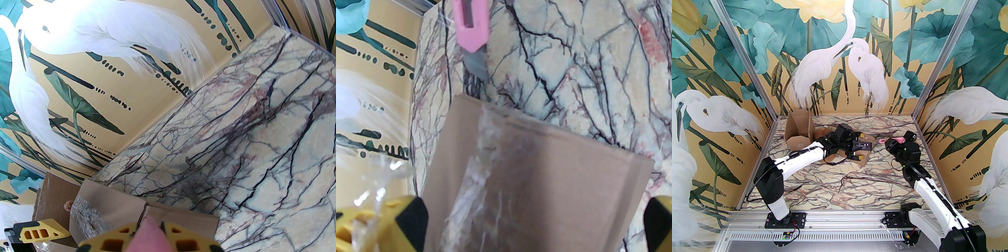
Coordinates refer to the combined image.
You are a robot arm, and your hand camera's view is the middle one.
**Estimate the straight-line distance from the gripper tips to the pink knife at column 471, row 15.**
Distance is 11.2 centimetres.

